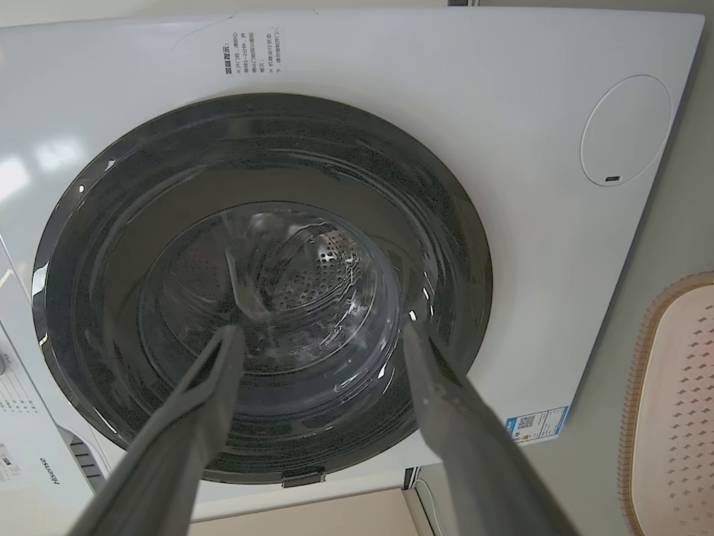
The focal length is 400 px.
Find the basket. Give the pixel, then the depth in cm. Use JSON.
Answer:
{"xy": [679, 398], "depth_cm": 40.4}

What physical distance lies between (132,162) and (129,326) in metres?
0.181

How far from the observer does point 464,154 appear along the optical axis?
0.430m

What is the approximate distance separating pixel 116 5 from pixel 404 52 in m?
0.623

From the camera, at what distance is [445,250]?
45.8cm

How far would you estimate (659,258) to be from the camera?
0.511m

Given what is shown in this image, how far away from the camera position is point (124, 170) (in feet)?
1.114

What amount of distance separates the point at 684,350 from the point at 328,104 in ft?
1.303

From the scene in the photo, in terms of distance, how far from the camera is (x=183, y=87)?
0.341 metres

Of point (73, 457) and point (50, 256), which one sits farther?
point (73, 457)

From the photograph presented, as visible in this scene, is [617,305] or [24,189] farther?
[617,305]

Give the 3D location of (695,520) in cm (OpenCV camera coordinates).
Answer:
(34.4, 25.6, 40.5)

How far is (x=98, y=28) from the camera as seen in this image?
1.020 ft

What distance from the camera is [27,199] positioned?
13.87 inches

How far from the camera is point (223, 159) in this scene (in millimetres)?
361

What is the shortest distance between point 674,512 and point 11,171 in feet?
2.370

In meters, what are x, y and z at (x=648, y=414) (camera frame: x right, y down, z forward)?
(0.286, 0.145, 0.405)
